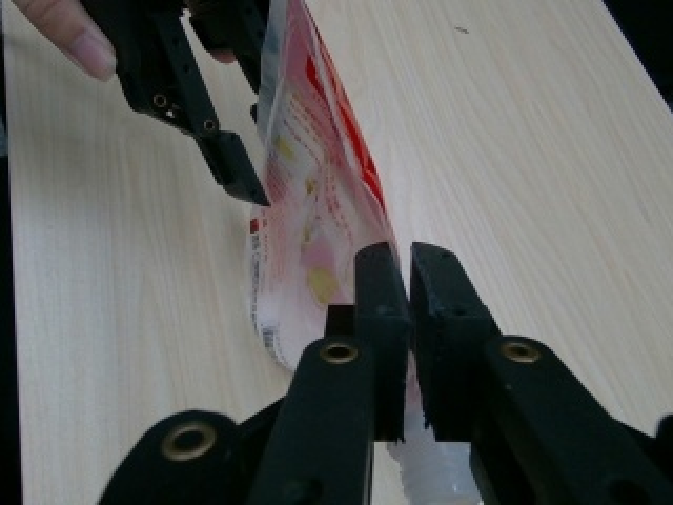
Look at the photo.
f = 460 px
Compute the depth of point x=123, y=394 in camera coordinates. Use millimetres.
257
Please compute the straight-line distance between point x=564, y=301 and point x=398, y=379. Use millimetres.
310
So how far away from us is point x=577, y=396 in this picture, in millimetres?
60
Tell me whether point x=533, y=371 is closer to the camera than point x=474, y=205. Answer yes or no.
yes
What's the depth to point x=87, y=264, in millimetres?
280
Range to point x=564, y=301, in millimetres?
342
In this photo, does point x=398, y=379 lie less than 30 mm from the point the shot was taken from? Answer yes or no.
no
